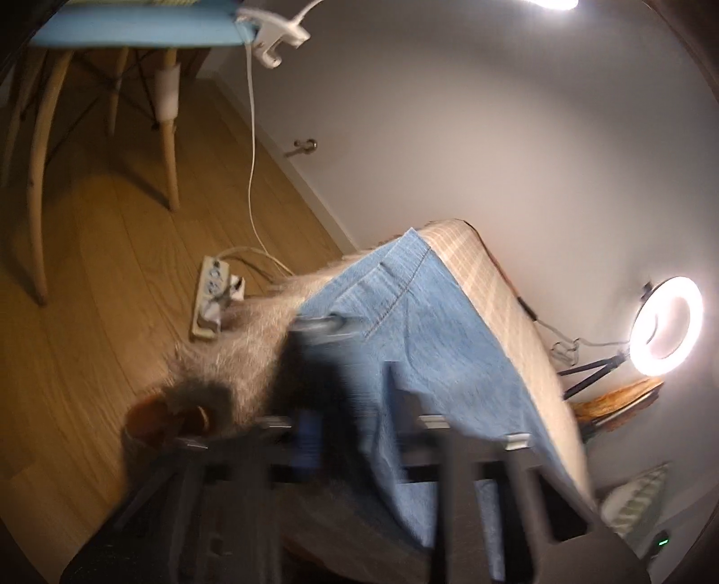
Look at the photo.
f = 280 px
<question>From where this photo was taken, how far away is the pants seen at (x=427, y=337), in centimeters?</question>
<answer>That's 21.5 centimeters.</answer>
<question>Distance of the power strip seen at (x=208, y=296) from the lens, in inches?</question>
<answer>Depth: 19.1 inches.</answer>
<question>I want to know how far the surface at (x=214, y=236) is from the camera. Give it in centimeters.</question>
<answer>Roughly 58.8 centimeters from the viewpoint.</answer>
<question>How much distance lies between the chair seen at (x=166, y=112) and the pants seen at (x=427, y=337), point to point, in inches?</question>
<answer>About 20.7 inches.</answer>
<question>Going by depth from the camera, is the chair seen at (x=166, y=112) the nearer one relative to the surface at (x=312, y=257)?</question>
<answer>yes</answer>
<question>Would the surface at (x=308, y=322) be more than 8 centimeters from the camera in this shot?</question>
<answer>yes</answer>
